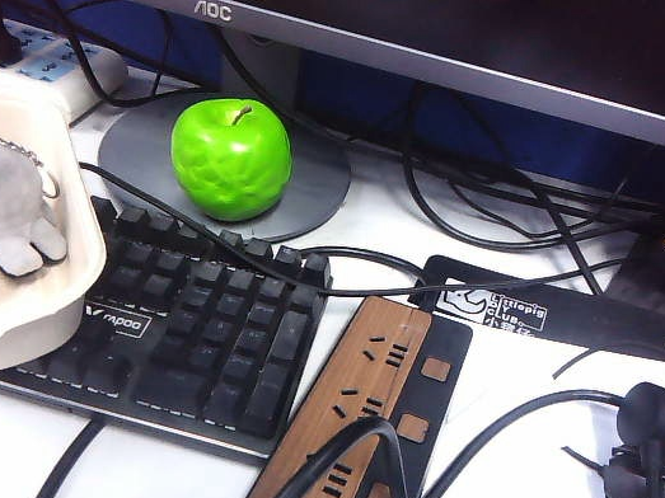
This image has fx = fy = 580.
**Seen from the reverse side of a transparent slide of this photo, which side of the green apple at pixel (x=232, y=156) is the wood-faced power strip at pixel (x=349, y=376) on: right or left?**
left

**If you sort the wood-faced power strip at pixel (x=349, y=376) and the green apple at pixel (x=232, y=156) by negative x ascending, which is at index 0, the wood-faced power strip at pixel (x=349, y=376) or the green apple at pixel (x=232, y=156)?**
the wood-faced power strip

